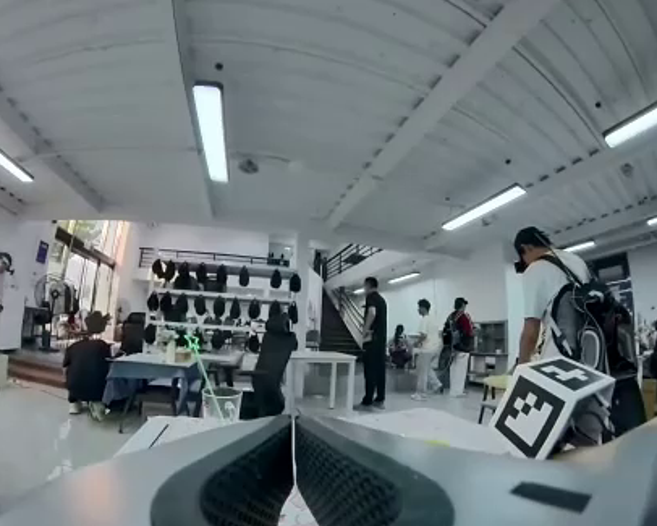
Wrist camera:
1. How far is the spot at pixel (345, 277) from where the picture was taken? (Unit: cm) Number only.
578.9
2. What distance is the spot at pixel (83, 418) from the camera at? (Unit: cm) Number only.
137.5
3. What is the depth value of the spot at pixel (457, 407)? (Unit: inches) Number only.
123.4
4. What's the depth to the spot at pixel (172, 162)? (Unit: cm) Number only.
258.6
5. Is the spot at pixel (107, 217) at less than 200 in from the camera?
Yes.
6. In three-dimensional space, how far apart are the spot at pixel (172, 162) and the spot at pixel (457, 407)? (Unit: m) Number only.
5.158
